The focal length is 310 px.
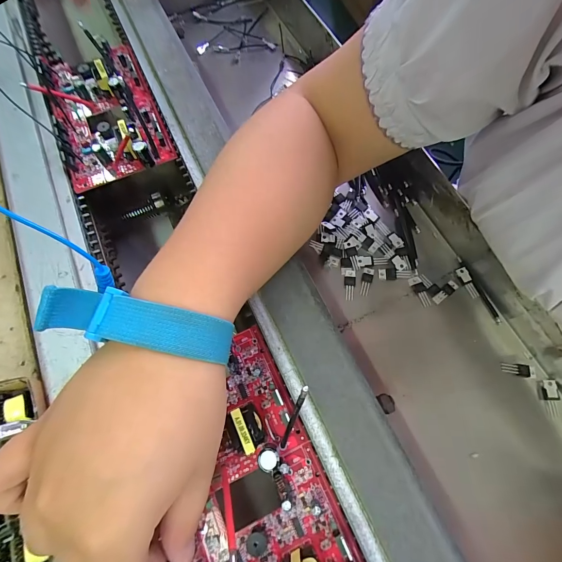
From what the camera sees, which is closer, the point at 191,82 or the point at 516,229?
the point at 516,229

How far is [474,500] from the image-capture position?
0.342 m

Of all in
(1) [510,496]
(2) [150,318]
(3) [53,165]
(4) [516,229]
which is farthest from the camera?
(1) [510,496]

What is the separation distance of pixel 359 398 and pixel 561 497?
0.301m

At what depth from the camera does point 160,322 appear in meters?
0.128

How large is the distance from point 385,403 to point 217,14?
495 mm

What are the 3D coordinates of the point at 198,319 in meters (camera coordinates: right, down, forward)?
(-0.035, 0.016, 0.131)

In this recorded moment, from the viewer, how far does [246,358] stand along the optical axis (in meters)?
0.216

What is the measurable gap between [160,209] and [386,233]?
23.8cm

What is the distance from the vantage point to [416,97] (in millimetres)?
177

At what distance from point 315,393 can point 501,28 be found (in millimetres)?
209

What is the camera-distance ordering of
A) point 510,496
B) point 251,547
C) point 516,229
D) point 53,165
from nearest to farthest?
1. point 251,547
2. point 516,229
3. point 53,165
4. point 510,496

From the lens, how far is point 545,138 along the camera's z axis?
6.88 inches

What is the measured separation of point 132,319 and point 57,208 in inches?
7.09

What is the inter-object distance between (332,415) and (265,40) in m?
0.431

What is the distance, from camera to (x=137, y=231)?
364 mm

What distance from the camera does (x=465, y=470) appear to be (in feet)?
1.182

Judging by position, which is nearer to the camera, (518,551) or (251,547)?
(251,547)

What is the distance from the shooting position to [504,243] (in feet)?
0.711

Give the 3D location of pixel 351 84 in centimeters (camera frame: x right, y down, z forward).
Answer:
(4.7, -13.0, 20.4)

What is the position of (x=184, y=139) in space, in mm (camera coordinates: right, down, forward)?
(-85, -125, 271)

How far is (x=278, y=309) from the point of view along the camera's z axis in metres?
0.218

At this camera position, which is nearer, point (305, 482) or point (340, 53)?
point (305, 482)
